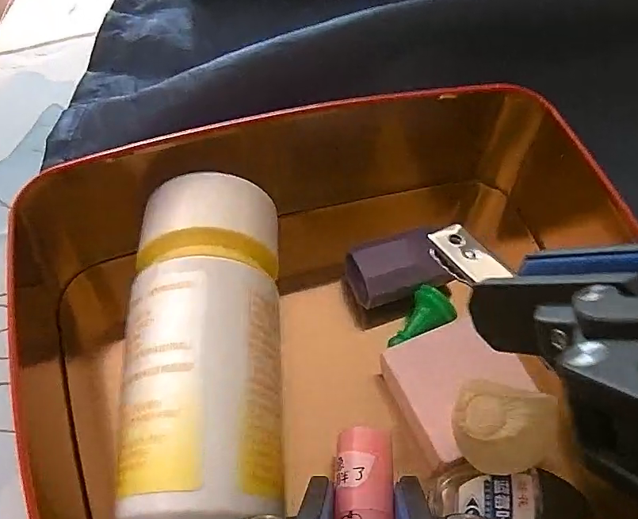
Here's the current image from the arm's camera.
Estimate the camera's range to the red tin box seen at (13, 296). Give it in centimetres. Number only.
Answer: 14.5
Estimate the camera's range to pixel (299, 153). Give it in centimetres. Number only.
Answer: 20.0
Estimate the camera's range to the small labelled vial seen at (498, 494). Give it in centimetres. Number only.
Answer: 15.6
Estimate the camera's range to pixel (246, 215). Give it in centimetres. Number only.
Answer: 17.8
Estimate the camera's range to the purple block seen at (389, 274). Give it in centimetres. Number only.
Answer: 20.1
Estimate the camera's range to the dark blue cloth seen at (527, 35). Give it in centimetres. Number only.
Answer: 27.6
